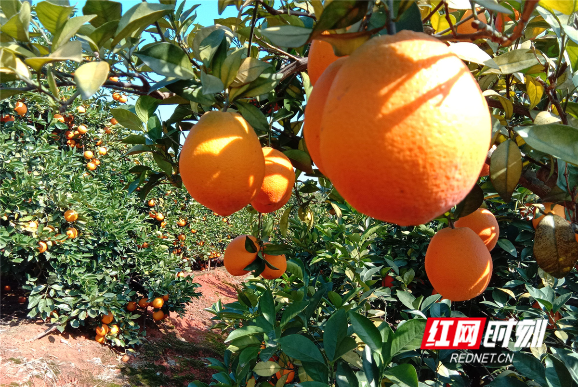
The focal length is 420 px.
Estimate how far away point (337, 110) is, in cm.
19.0
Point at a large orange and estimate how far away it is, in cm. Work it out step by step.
Pixel: (403, 129)
Endpoints: (401, 224), (407, 31)
Size in pixels = sqrt((407 - 401)^2 + (224 - 31)^2) = 193 px
Actual size ≈ 8.8 cm
Depth = focal length * actual size / size in pixels = 420 * 8.8 / 193 = 19.2 cm
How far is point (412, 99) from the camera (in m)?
0.19
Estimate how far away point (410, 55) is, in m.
0.19
